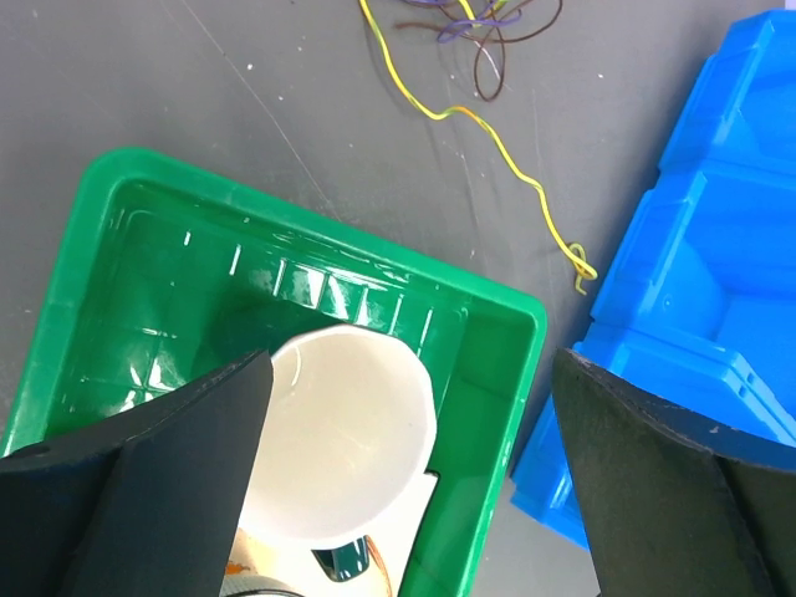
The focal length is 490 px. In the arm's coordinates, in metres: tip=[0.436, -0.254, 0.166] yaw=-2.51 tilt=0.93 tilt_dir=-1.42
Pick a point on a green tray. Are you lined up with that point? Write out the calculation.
Green tray: pixel (172, 248)
Spot straight below the gripper: (364, 347)
Offset right in the image ≈ -0.051 m
Offset up in the image ≈ 0.037 m
Image right, in the arm's axes = (cos(yaw), sin(yaw)) = (cos(-2.51), sin(-2.51)) = (-0.807, -0.590)
Image up, in the arm's axes = (-sin(yaw), cos(yaw)) = (0.590, -0.807)
Move = offset right × image right + offset up × image up = -0.051 × (-0.807, -0.590) + 0.037 × (0.590, -0.807) = (0.063, 0.000) m
Goal = tip + move = (0.436, -0.254) + (0.063, 0.000) = (0.499, -0.254) m
Distance to move = √(0.063² + 0.000²) = 0.063 m
Lined up (within 0.02 m)? 0.063 ≥ 0.02, so no
